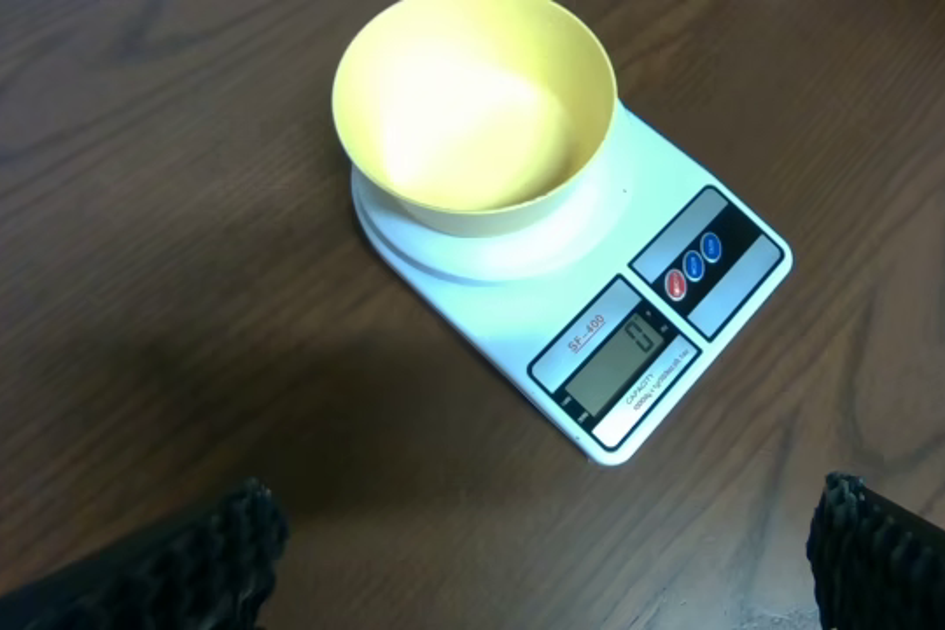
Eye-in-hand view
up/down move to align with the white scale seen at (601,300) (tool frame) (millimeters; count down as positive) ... 42
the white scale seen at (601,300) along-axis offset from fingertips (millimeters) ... 179
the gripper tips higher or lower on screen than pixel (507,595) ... higher
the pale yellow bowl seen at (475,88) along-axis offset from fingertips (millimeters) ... 238
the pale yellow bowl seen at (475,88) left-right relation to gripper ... left
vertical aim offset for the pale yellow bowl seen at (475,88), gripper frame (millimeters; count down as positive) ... -49
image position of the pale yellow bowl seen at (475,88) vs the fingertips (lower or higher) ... higher
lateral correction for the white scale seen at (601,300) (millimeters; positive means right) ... 24
